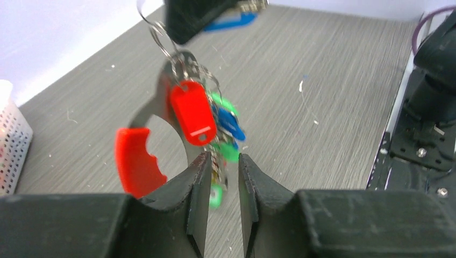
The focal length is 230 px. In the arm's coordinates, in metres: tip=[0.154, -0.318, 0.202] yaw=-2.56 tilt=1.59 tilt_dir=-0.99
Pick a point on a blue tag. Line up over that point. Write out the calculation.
Blue tag: pixel (225, 23)
Spot straight below the gripper: (247, 241)
Error right in the picture: about 0.011 m, ignoring height (the point only appears left of the landing spot because of the viewpoint)
Error up in the picture: about 0.035 m
Picture right, in the arm's axes = (cos(yaw), sin(yaw)) = (cos(-2.56), sin(-2.56)) = (-0.836, -0.549)
Picture up, in the arm's axes = (-sin(yaw), cos(yaw)) = (0.549, -0.836)
Move = error right * picture right + error up * picture up = 0.011 * (-0.836, -0.549) + 0.035 * (0.549, -0.836) = (0.010, -0.035) m
New position = tip + move = (0.154, -0.318) + (0.010, -0.035) = (0.164, -0.353) m
Length of the move = sqrt(0.010^2 + (-0.035)^2) = 0.036 m
Lined up to begin with (within 0.02 m)? 0.036 >= 0.02, so no
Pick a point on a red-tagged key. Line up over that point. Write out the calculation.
Red-tagged key: pixel (189, 101)
Spot straight below the gripper: (247, 241)
Error right in the picture: about -0.018 m
Error up in the picture: about 0.022 m
Picture right, in the arm's axes = (cos(yaw), sin(yaw)) = (cos(-2.56), sin(-2.56)) = (-0.836, -0.549)
Picture up, in the arm's axes = (-sin(yaw), cos(yaw)) = (0.549, -0.836)
Move = error right * picture right + error up * picture up = -0.018 * (-0.836, -0.549) + 0.022 * (0.549, -0.836) = (0.027, -0.009) m
New position = tip + move = (0.154, -0.318) + (0.027, -0.009) = (0.181, -0.327) m
Length of the move = sqrt(0.027^2 + (-0.009)^2) = 0.028 m
Lined up to begin with (within 0.02 m)? 0.028 >= 0.02, so no
